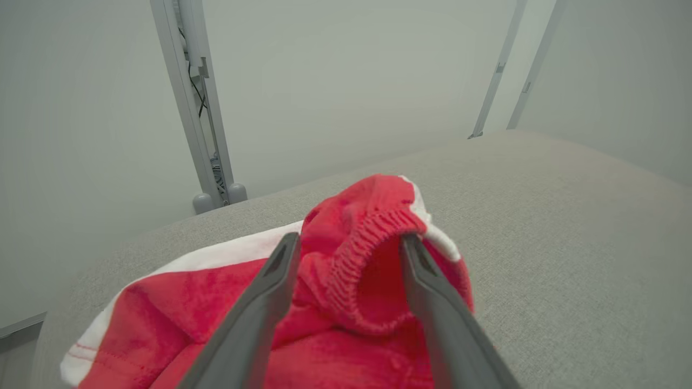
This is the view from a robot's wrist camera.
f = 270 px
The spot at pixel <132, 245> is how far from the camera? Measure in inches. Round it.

11 in

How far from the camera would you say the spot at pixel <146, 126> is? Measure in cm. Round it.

46 cm

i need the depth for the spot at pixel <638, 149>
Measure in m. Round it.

0.69 m

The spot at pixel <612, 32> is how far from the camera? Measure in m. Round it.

0.68 m

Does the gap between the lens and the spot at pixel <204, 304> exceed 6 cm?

yep

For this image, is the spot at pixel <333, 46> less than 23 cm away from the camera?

nope

